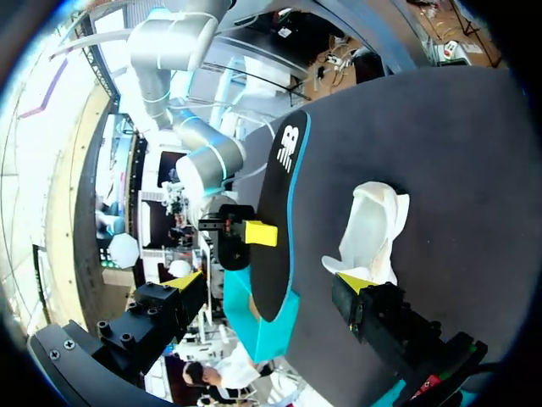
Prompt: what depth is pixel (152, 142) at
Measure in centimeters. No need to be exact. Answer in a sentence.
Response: From the viewpoint of this photo, pixel (152, 142) is 479 cm away.

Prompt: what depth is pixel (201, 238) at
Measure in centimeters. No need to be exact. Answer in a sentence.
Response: From the viewpoint of this photo, pixel (201, 238) is 242 cm away.

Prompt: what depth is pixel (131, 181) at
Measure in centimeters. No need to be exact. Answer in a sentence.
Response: From the viewpoint of this photo, pixel (131, 181) is 463 cm away.

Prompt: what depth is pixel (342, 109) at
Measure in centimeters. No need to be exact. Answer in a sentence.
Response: From the viewpoint of this photo, pixel (342, 109) is 42 cm away.

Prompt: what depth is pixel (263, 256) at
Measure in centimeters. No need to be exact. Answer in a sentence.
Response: From the viewpoint of this photo, pixel (263, 256) is 22 cm away.

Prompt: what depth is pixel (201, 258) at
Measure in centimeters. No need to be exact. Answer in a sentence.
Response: From the viewpoint of this photo, pixel (201, 258) is 220 cm away.

